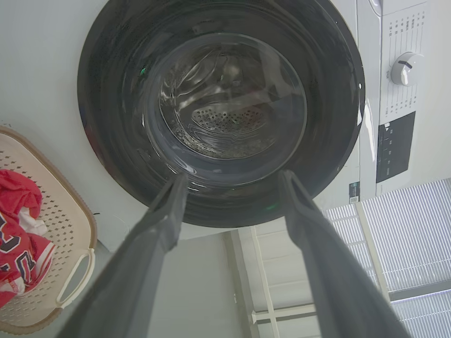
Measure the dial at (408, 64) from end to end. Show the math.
Physical span ≈ 5.6 cm
Endpoints: (403, 85), (411, 52)
Span in pixels = sqrt((411 - 403)^2 + (85 - 52)^2) = 34 px
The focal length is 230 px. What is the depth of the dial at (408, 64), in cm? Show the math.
Distance = focal length * physical span / span in pixels = 230 * 5.6 / 34 = 37.9 cm
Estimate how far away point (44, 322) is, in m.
0.339
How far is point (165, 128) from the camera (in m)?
0.496
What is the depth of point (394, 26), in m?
0.368
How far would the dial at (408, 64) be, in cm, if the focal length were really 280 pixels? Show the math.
Distance = focal length * physical span / span in pixels = 280 * 5.6 / 34 = 46.1 cm
